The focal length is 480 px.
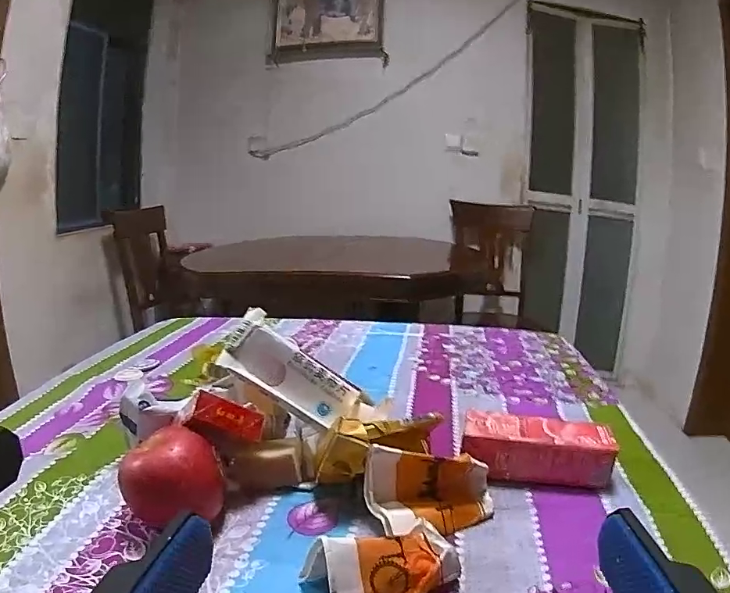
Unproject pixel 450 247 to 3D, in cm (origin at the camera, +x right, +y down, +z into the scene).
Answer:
(36.2, -21.5, 203.6)

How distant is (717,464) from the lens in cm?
154.9

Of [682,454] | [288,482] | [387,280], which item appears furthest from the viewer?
[682,454]

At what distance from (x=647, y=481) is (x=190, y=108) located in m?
2.713

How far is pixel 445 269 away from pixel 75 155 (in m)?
1.634

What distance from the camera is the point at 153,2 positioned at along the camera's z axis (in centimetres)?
215.9

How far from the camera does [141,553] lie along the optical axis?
0.269 meters

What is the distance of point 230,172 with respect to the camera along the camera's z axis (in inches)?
97.81

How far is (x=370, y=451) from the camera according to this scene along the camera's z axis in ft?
1.034

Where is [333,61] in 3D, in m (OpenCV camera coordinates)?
(-0.183, -1.248, 2.321)

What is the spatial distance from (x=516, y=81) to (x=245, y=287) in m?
1.808

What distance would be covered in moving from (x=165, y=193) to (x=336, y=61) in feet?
3.801

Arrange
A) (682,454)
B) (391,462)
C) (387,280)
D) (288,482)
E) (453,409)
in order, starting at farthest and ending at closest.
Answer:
1. (682,454)
2. (387,280)
3. (453,409)
4. (288,482)
5. (391,462)

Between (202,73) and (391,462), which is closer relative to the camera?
(391,462)

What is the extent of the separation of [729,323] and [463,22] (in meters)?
1.981

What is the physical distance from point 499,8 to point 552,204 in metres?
1.136

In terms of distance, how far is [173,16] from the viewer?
7.381 feet

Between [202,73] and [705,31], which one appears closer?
[705,31]

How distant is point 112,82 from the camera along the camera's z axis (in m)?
1.973

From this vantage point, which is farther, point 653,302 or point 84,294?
point 653,302

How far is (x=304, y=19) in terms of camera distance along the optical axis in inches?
88.82

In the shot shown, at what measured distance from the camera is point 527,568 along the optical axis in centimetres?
25.8

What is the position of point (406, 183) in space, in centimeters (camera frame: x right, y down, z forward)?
(20.2, -58.1, 242.2)
